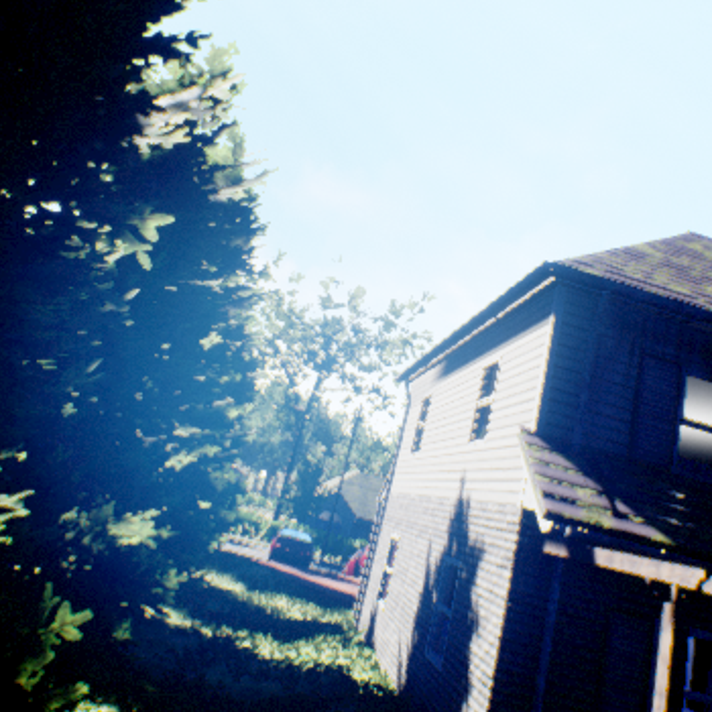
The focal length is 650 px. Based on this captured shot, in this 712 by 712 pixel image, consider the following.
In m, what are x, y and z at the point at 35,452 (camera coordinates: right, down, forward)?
(-4.47, 1.30, 9.58)

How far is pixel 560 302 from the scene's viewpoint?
31.3 feet

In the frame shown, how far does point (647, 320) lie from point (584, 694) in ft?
16.9

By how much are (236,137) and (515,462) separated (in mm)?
11819

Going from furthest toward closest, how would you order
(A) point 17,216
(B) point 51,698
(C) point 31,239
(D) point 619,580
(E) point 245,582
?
(E) point 245,582, (D) point 619,580, (C) point 31,239, (B) point 51,698, (A) point 17,216

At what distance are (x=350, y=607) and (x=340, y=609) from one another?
706 mm

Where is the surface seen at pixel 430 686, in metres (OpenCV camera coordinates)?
(1.20, 5.11, 10.79)

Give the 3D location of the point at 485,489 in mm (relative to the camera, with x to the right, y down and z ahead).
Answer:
(2082, 2077, 10587)

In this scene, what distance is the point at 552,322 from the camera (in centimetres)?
946

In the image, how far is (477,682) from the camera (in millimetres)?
8962

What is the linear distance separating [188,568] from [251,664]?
245 cm

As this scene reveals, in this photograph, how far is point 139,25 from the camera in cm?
460

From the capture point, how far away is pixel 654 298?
9284 mm

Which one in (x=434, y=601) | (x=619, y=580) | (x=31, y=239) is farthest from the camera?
(x=434, y=601)

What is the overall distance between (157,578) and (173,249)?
5.00 m

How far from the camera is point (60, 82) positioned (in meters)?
4.70

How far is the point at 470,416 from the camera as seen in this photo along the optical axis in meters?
12.5

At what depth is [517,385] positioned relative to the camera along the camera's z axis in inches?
405

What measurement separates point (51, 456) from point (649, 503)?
25.4 ft

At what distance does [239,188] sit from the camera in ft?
37.7

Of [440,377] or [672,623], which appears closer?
[672,623]

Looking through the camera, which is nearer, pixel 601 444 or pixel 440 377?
pixel 601 444

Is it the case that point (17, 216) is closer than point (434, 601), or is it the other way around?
point (17, 216)
